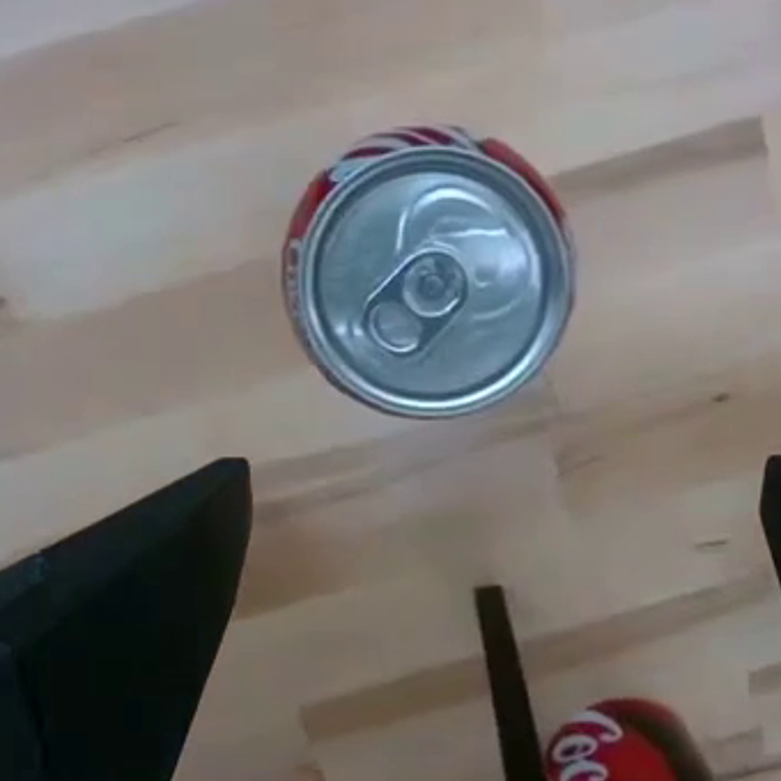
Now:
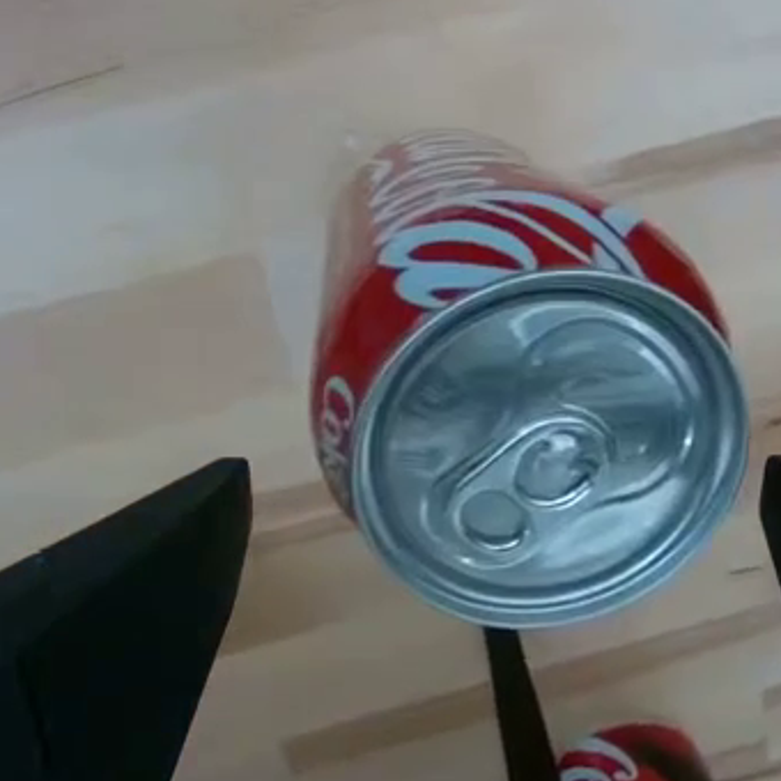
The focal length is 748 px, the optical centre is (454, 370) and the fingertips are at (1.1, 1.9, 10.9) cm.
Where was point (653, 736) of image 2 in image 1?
[642, 709]
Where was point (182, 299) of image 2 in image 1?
[217, 295]
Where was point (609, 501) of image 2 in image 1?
[478, 323]
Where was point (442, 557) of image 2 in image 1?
[362, 357]
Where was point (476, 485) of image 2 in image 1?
[380, 300]
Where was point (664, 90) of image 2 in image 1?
[583, 119]
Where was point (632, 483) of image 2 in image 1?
[492, 310]
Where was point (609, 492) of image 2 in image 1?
[477, 315]
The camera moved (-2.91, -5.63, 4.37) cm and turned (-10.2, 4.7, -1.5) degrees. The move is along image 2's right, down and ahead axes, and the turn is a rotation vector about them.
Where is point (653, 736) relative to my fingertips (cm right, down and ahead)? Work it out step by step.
Same point in image 1: (642, 709)
Lens distortion: small
With the camera's turn undone = (642, 709) rotated by (10.2, -4.7, 1.5) degrees = (562, 559)
Parallax in y = 559 - 736 = -177 px
Pixels from centre = 559 - 370 = 189 px
Depth = (focal length * move down - pixels from centre * move ahead) / parallax = (748 * (-5.63) - 189 * 4.37) / (-177) = (-4211.24 - 825.93) / (-177) = -5037.17 / (-177) = 28.5 cm
Right of the camera: about 7.7 cm
Down from the camera: about 14.1 cm
Offset = (right, down, depth) - fingertips = (7.7, 14.1, 28.5) - (1.1, 1.9, 10.9) = (6.6, 12.2, 17.6) cm
Is that point where the fingertips would close? no
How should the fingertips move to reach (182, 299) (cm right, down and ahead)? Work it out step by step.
Same point in image 1: (217, 295)
Lens distortion: small
With the camera's turn undone = (217, 295) rotated by (10.2, -4.7, 1.5) degrees = (141, 144)
Parallax in y = 144 - 299 = -155 px
Pixels from centre = 144 - 370 = -226 px
Depth = (focal length * move down - pixels from centre * move ahead) / parallax = (748 * (-5.63) - (-226) * 4.37) / (-155) = (-4211.24 - (-987.62)) / (-155) = -3223.62 / (-155) = 20.8 cm
Right of the camera = (x - centre x) * depth / focal length = (182 - 454) * 20.8 / 748 = -7.6 cm
Down from the camera = (y - centre y) * depth / focal length = (299 - 370) * 20.8 / 748 = -2.0 cm
Offset = (right, down, depth) - fingertips = (-7.6, -2.0, 20.8) - (1.1, 1.9, 10.9) = (-8.7, -3.9, 9.9) cm
Is that point where the fingertips would close? no
